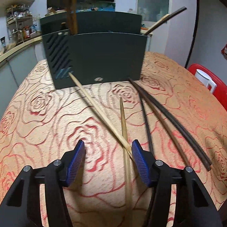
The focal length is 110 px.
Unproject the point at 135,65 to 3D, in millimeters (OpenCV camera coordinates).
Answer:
(51, -107, 223)

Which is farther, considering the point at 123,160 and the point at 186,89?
the point at 186,89

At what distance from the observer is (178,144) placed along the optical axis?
14.1 cm

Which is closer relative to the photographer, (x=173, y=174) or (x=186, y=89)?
(x=173, y=174)

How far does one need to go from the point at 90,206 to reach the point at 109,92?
19.3 centimetres

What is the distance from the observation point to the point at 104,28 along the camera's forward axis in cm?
17.5

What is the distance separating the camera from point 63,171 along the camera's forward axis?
0.066m

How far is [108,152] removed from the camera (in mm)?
130

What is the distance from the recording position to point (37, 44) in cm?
69.4

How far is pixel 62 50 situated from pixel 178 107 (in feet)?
0.841

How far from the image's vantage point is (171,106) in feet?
0.658

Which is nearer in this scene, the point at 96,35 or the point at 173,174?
the point at 173,174

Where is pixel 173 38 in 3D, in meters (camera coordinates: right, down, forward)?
(0.526, -0.640, 0.654)

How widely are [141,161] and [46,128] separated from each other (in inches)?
5.74

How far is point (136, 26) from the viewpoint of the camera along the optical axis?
0.599 feet

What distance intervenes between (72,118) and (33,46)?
1.106 meters

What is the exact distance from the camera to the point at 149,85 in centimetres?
24.4
